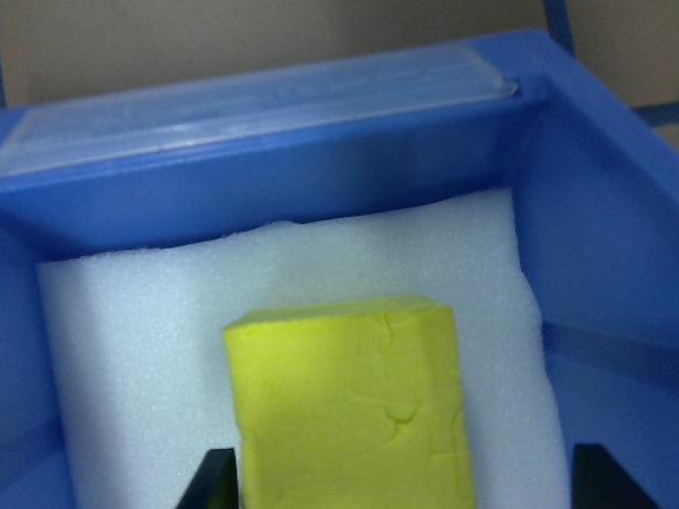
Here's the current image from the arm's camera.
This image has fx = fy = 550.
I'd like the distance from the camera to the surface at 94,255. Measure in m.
0.205

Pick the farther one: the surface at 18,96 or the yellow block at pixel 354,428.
surface at 18,96

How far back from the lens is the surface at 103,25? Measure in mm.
233

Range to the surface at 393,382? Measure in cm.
13.9

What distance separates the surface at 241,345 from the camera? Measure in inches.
5.6

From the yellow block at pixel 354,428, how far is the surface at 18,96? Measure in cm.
19.8

